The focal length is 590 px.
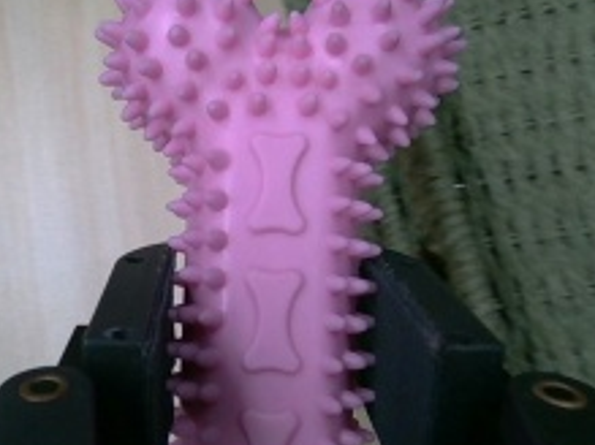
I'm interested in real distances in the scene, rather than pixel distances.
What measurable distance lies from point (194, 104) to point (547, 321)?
211 millimetres

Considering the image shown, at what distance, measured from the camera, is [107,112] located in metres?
0.270

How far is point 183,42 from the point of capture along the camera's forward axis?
0.077 metres

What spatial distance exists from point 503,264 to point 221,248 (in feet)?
0.663

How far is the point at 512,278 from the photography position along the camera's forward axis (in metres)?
0.253

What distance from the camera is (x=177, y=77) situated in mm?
78

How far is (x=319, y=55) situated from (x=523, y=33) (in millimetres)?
230

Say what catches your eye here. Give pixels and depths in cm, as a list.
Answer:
- pink spiked rubber bone (281, 248): 7.5 cm

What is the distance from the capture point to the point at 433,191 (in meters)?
0.260

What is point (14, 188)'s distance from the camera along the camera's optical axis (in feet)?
0.852

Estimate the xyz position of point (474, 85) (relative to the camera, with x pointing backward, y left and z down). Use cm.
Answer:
(-27.3, -7.5, -5.9)

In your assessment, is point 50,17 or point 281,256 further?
point 50,17

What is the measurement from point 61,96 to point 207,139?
0.735ft

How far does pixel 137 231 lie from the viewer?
25.6 cm

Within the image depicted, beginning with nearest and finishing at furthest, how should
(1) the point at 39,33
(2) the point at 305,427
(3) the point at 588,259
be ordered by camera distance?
(2) the point at 305,427, (3) the point at 588,259, (1) the point at 39,33

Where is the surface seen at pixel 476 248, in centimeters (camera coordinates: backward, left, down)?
(-25.5, -7.2, 1.1)

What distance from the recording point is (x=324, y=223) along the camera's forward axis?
0.077 m

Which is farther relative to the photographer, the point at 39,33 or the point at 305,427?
the point at 39,33
